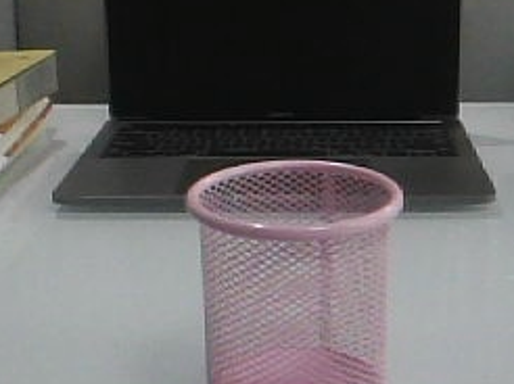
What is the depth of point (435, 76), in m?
0.873
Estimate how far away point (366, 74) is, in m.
0.874
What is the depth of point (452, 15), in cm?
86.3
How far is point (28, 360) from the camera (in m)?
0.509
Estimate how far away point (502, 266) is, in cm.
61.7
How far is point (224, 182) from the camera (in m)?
0.453
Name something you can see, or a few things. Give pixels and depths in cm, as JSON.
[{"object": "grey laptop", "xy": [249, 15], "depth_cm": 86.6}]
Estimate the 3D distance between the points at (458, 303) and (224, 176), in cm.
17.5
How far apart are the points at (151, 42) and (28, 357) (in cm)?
44.0
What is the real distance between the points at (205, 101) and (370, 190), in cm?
46.3
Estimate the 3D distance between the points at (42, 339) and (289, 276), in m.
0.188
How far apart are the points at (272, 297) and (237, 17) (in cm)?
52.5
